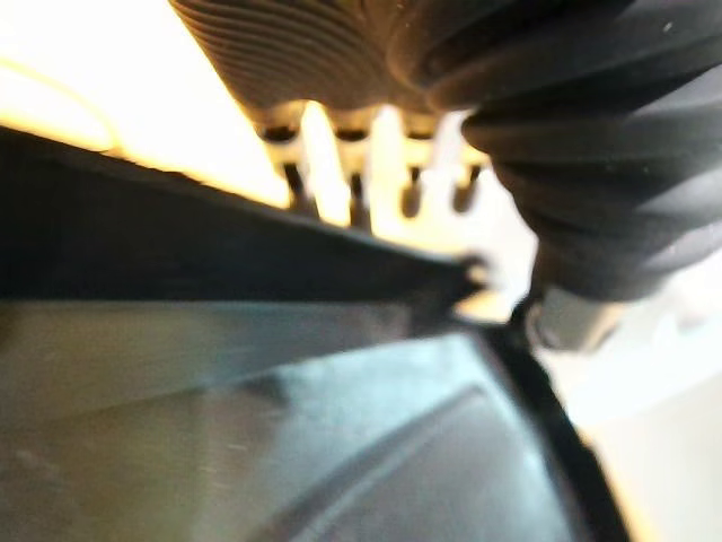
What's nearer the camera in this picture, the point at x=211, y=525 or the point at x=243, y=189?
point at x=211, y=525
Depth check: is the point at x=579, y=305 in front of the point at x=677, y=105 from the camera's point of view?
No
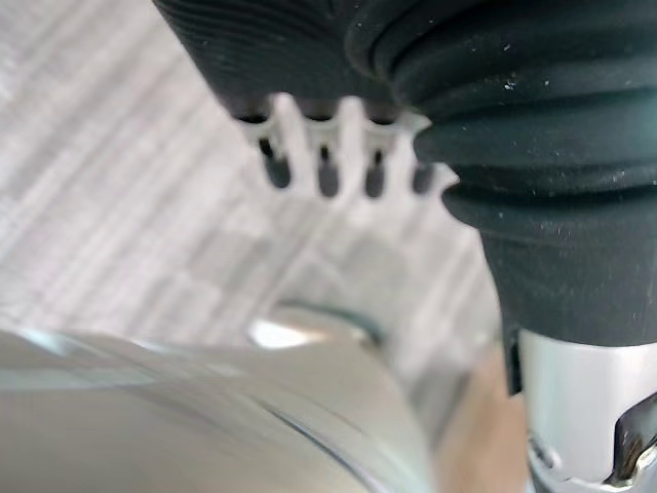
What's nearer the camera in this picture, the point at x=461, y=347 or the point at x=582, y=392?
point at x=582, y=392
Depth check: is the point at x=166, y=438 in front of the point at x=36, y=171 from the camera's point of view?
Yes
